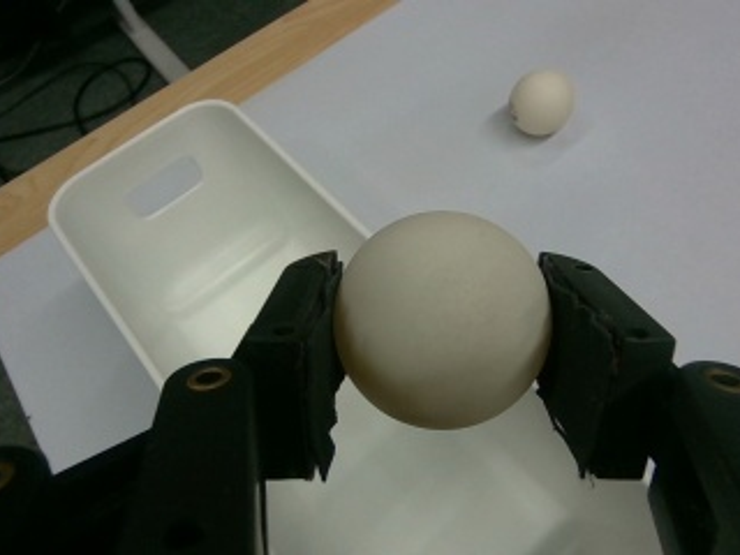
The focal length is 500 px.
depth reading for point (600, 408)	75 millimetres.
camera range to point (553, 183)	308 millimetres.
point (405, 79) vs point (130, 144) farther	Point (405, 79).
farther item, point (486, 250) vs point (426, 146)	Point (426, 146).
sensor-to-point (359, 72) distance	386 millimetres.
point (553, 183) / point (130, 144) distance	237 millimetres.
